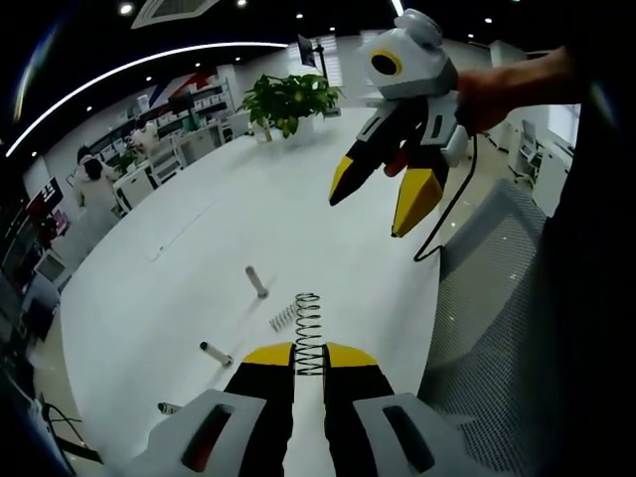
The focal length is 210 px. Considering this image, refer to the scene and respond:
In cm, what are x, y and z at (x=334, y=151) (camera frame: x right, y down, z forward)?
(7.6, -34.1, 68.7)

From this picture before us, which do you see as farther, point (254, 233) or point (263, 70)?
point (263, 70)

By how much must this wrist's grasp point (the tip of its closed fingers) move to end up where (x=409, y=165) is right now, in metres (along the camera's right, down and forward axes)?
(0.063, -0.115, 0.009)

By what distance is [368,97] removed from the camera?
2593mm

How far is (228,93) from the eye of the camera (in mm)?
4911

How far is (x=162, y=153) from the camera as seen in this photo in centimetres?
213.6

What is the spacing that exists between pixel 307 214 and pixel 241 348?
11.31 inches

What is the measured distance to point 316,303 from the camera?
27.8 cm

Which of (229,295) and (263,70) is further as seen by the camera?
(263,70)

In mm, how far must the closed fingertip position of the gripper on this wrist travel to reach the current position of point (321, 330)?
140

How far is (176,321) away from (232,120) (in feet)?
5.319

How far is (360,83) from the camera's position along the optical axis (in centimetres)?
401.2

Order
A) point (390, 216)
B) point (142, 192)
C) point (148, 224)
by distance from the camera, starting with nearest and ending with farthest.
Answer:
point (390, 216), point (148, 224), point (142, 192)

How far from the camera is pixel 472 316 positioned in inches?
8.38

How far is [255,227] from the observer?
1.394ft

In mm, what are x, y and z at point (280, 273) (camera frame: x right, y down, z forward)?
(-50, 41, 325)

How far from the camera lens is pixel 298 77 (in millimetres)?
601

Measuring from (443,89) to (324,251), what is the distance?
0.937ft

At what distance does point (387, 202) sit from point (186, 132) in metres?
4.289

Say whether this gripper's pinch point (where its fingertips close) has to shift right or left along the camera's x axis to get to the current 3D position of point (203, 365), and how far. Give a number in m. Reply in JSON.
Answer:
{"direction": "left", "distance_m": 0.153}

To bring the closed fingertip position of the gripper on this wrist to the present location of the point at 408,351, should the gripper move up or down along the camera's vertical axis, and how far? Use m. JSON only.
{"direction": "down", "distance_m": 0.063}

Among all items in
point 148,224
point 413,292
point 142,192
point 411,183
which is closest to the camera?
point 411,183

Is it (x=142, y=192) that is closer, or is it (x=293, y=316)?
(x=293, y=316)

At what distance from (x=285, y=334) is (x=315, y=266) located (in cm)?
11.6

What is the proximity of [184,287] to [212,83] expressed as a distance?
694.2 centimetres

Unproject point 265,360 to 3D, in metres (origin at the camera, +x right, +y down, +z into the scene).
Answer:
(-0.021, 0.050, 0.082)

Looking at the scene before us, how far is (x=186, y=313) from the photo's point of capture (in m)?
0.291
